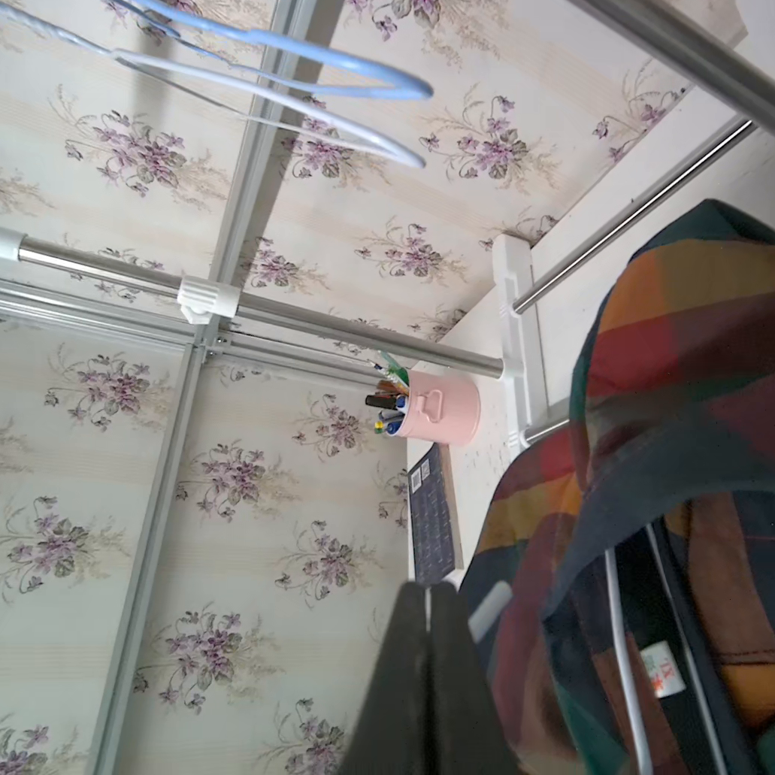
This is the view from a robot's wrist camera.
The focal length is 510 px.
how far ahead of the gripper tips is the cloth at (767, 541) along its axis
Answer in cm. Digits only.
9.5
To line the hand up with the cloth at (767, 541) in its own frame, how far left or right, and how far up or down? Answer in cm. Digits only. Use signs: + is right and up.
[+14.8, -9.0]
